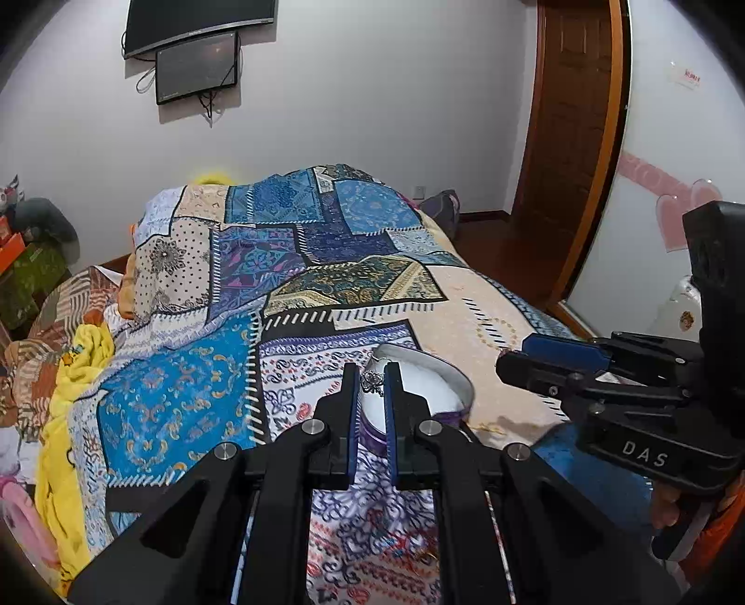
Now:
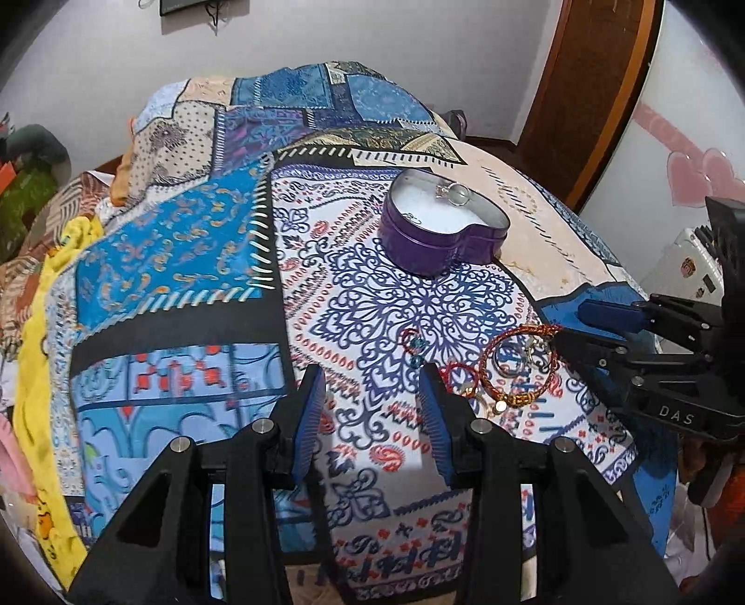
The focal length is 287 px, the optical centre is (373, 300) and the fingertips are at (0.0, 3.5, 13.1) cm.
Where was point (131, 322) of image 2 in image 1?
[159, 488]
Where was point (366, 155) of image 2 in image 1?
[346, 314]
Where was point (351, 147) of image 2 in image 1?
[332, 308]
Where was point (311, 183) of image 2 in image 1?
[295, 358]
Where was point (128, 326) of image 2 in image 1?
[158, 490]
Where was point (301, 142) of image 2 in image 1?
[285, 304]
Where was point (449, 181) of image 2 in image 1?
[419, 354]
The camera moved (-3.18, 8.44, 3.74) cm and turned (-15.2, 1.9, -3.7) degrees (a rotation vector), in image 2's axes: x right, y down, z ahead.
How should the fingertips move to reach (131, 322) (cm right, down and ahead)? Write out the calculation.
Same point in image 1: (159, 488)
Lens distortion: too large to triangulate
Depth ≈ 13.2 cm
Right of the camera ≈ -15.3 cm
Down from the camera ≈ 1.4 cm
From the fingertips = (right, down, depth) - fingertips = (-15.3, 1.4, 13.2) - (0.0, 3.5, 13.1) = (-15.3, -2.1, 0.1) cm
Is that point where the fingertips would close? no
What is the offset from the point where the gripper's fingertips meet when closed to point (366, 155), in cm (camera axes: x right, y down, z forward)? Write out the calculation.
Same point in image 1: (346, 314)
Lens distortion: too large to triangulate
Depth ≈ 27.9 cm
Right of the camera ≈ -0.7 cm
Down from the camera ≈ -15.5 cm
From the fingertips = (right, down, depth) - fingertips = (-0.7, -15.5, 27.9) - (0.0, 3.5, 13.1) = (-0.7, -19.0, 14.8) cm
Is that point where the fingertips would close? no
